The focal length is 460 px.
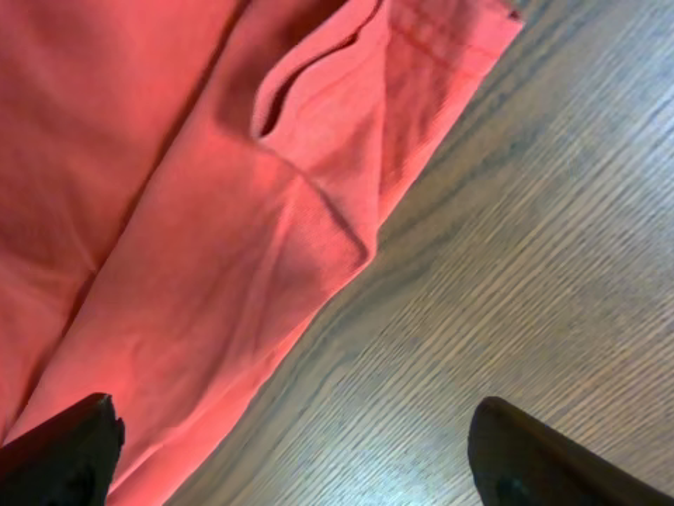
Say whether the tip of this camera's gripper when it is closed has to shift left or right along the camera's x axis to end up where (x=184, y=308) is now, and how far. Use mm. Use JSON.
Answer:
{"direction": "left", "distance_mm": 52}

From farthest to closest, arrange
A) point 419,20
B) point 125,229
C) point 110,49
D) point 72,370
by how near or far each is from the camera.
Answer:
point 72,370
point 125,229
point 110,49
point 419,20

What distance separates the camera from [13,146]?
160mm

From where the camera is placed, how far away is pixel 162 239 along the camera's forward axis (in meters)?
0.166

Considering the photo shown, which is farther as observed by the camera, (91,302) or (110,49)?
(91,302)

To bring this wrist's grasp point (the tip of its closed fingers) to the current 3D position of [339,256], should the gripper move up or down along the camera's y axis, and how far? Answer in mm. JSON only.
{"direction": "up", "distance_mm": 33}

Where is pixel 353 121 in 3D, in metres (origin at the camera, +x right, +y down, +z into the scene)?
(0.004, -0.038, 0.135)

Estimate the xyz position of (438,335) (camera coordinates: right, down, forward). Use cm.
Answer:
(3.6, 2.9, 16.7)

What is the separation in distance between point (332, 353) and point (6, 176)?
145 millimetres

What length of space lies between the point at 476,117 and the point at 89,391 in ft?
0.652

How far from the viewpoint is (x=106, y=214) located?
16.6 centimetres

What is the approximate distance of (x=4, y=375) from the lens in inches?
8.19

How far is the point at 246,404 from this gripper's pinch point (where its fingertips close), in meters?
0.107

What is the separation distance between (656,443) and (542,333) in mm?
60

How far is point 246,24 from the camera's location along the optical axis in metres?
0.133

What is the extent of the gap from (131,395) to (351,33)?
17.6 cm

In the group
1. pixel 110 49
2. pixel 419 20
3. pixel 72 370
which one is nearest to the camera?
pixel 419 20

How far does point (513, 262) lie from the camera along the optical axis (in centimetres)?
15.3

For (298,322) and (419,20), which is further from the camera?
(298,322)

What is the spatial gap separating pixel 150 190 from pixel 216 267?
3.7 cm

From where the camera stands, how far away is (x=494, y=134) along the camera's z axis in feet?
0.456

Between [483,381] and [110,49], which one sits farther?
[483,381]

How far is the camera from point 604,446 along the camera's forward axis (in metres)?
0.176

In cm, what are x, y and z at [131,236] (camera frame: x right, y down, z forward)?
(-7.9, -0.6, 16.8)

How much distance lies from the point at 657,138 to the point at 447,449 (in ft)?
0.426

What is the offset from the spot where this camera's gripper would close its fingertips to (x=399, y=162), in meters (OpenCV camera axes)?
(0.027, -0.061, 0.043)

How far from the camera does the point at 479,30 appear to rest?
0.369 feet
